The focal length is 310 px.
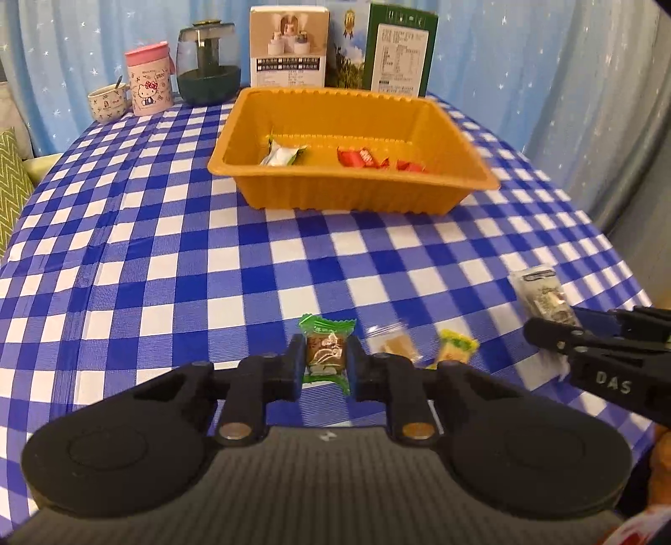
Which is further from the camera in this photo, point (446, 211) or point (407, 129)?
point (407, 129)

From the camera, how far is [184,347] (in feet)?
0.662

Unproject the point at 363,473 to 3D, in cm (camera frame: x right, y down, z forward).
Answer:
(0.7, 3.8, 4.8)

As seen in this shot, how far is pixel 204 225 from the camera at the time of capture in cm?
28.5

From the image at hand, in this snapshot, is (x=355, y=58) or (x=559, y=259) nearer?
(x=559, y=259)

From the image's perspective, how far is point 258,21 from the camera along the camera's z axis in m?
0.391

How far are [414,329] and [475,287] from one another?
3.15 inches

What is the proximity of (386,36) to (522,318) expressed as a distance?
43.5cm

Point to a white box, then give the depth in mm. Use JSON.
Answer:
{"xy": [289, 50], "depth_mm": 440}

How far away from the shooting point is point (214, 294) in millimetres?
235

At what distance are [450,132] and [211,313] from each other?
33.2cm

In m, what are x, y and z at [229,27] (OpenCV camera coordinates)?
(-0.177, -0.434, 0.429)

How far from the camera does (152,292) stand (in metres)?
0.229

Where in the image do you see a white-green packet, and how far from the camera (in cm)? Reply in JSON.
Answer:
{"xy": [281, 154], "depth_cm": 33.0}

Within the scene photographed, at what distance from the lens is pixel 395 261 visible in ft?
0.895

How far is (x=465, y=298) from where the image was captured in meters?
0.250

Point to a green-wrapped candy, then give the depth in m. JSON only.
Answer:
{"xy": [326, 352], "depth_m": 0.136}

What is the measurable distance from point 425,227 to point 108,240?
1.068 feet

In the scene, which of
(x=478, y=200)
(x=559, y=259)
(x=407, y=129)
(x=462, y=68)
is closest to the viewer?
(x=559, y=259)

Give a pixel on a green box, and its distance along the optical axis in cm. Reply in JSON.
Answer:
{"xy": [399, 52], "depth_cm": 40.8}

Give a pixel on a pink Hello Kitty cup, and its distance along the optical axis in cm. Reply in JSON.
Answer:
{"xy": [149, 84], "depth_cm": 44.5}

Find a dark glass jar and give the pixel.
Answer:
(208, 69)

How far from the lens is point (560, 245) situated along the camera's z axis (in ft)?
1.021
